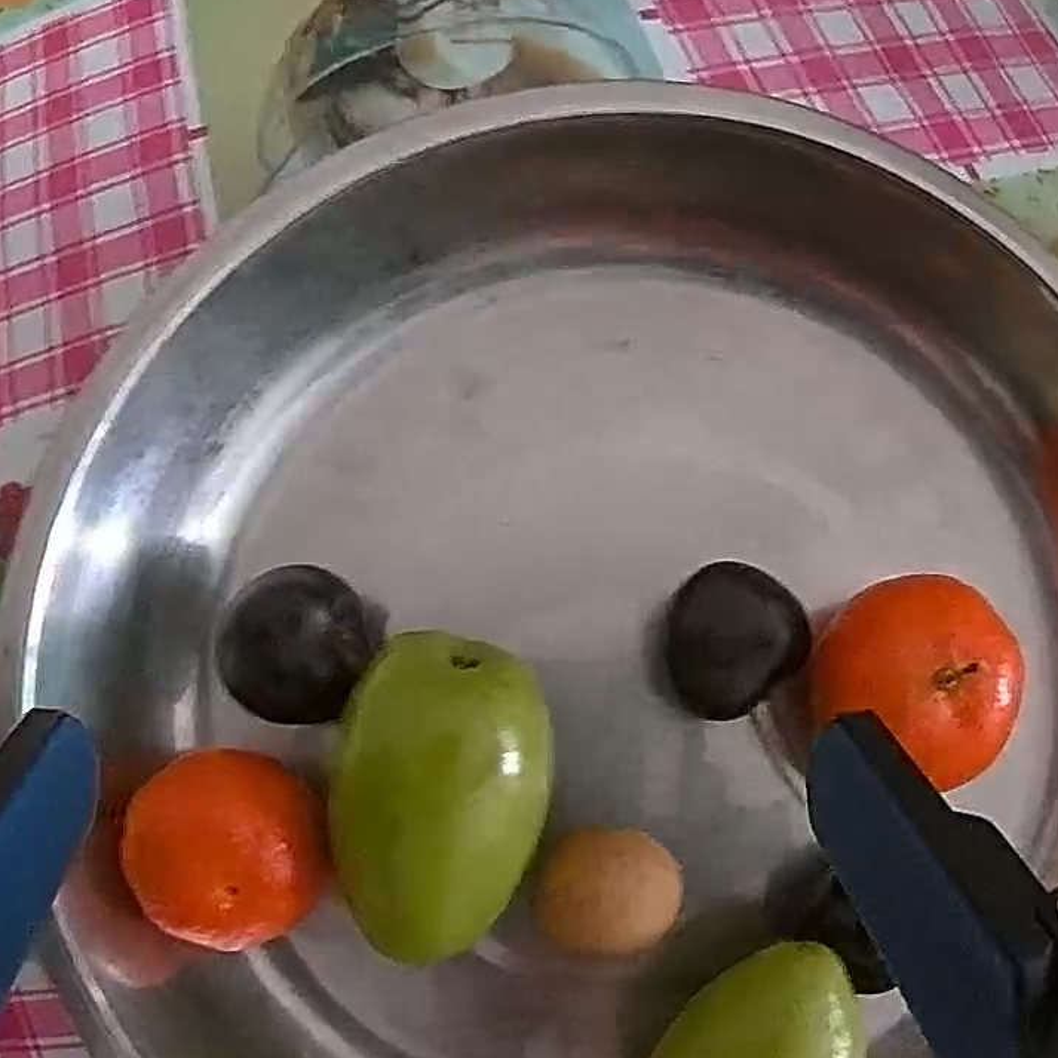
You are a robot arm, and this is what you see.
If a tool sweeps the orange seen at <223, 843> rightward in the camera image, does the orange seen at <223, 843> get closer to the green pear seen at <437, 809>? Return JSON.

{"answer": "yes"}

Which edge of the image, left or right, should be trimmed inward to remove the orange seen at <223, 843> while keeping the green pear? Return JSON.

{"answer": "left"}

